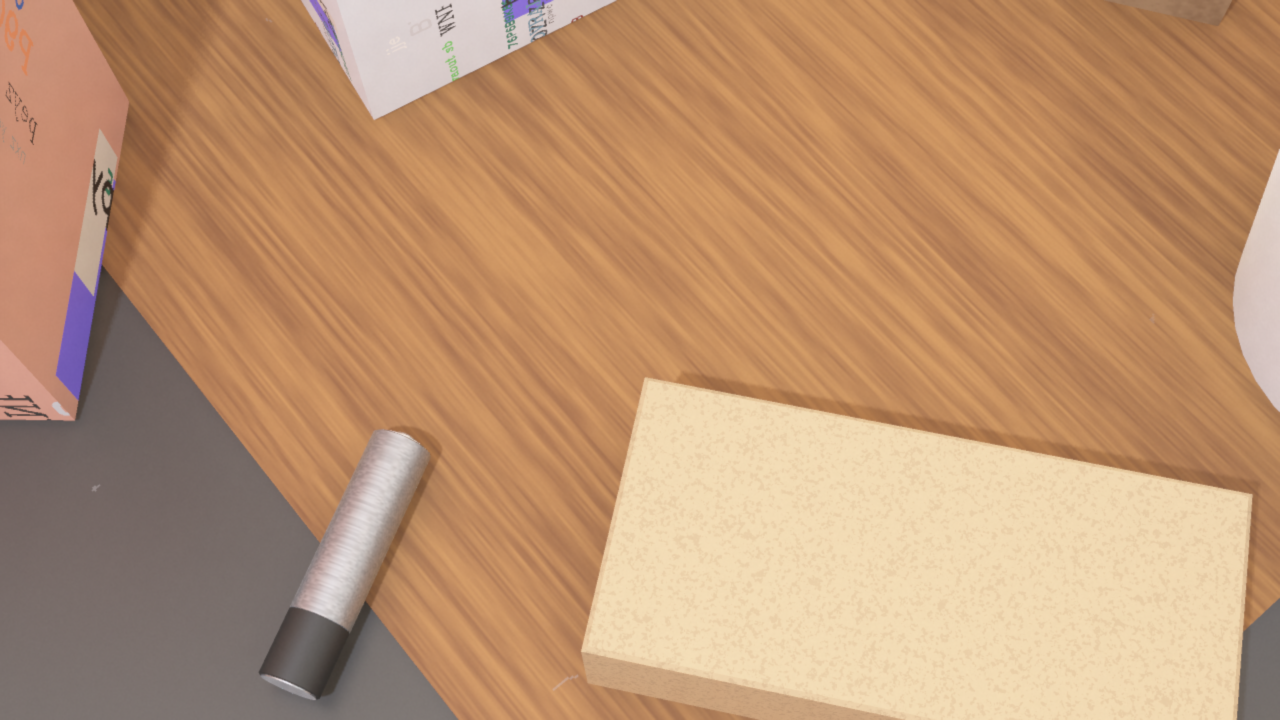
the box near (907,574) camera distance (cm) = 24.3
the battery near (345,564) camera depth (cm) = 25.8
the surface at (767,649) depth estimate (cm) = 23.8
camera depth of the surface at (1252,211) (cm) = 29.2
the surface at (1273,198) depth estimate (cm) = 25.2
